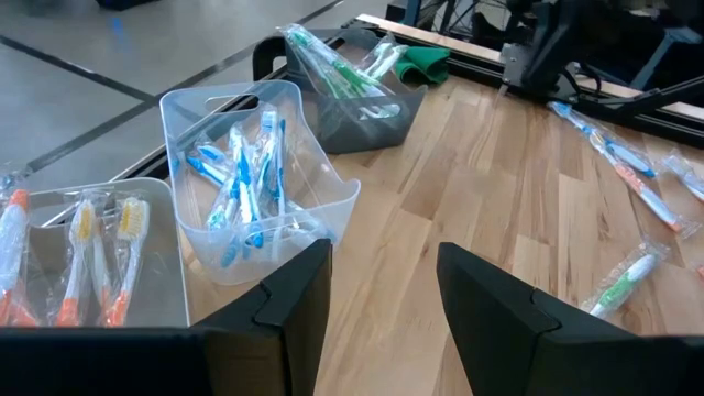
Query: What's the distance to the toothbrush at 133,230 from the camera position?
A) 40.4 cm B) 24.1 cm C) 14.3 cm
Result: B
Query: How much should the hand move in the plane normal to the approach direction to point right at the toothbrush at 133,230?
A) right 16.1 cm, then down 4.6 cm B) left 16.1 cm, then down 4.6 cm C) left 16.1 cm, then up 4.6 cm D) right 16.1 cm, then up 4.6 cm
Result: B
